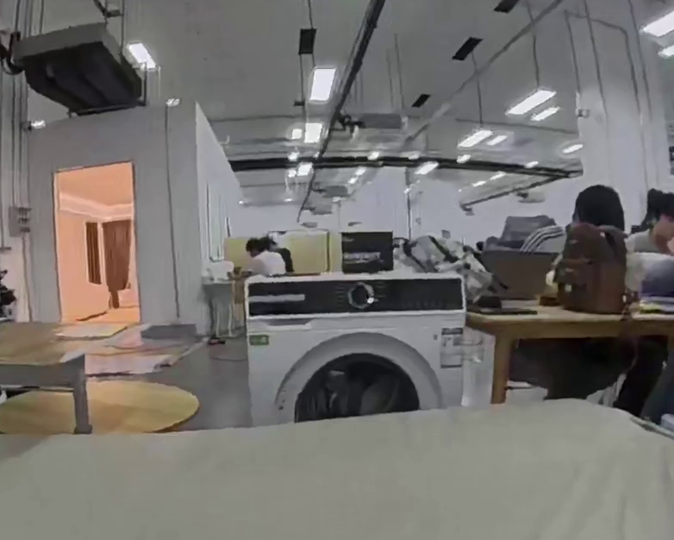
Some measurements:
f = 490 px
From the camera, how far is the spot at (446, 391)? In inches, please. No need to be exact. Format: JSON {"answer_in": 51}
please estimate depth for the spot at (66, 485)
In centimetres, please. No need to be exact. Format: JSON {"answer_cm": 60}
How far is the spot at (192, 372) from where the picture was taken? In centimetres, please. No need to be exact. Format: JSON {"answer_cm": 425}
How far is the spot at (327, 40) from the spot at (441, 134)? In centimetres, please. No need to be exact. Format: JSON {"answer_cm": 252}
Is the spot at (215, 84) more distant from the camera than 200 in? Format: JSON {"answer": true}
